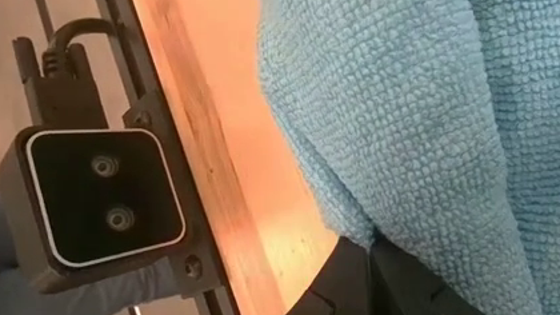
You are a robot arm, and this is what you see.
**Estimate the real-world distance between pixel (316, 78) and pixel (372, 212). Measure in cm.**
around 3.1 centimetres

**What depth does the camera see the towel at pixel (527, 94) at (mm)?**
around 83 millimetres

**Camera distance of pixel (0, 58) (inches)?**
around 75.5 inches

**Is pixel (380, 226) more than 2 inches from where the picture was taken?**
yes

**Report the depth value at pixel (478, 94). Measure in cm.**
around 7.9 centimetres

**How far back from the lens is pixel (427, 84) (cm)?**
around 8.0 centimetres

